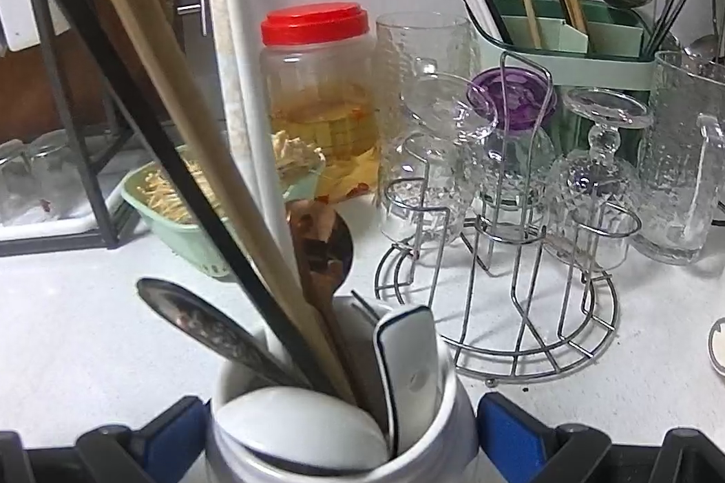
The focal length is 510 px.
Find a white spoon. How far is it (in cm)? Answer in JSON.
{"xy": [297, 428], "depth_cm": 10.7}
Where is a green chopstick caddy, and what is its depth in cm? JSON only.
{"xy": [566, 43], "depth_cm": 36.1}
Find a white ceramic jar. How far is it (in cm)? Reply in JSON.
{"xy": [332, 476], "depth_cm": 10.3}
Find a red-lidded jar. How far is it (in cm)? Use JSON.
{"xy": [318, 84], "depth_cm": 39.8}
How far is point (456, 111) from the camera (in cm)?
28.8
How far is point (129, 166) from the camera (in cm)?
50.5
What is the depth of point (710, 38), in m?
0.373
